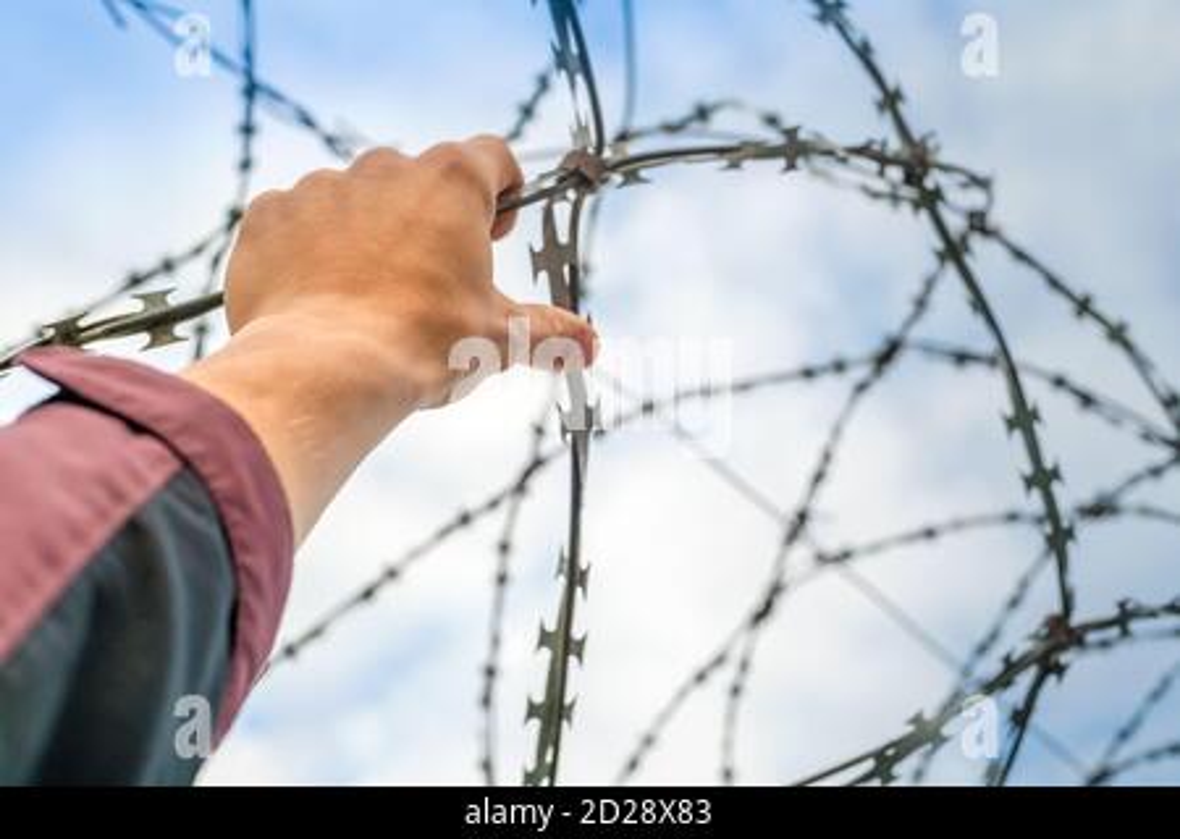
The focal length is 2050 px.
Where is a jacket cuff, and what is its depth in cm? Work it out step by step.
Pixel: (218, 473)
Edges: (108, 357), (276, 630)
Apparent size = √((276 − 108)² + (630 − 357)²) = 321 px
True size ≈ 11.5 cm
Distance from the camera = focal length × true size / apparent size = 2050 × 11.5 / 321 = 73.4 cm
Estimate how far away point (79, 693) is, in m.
0.67
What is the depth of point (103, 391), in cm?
72.7
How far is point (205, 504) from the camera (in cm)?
72.1
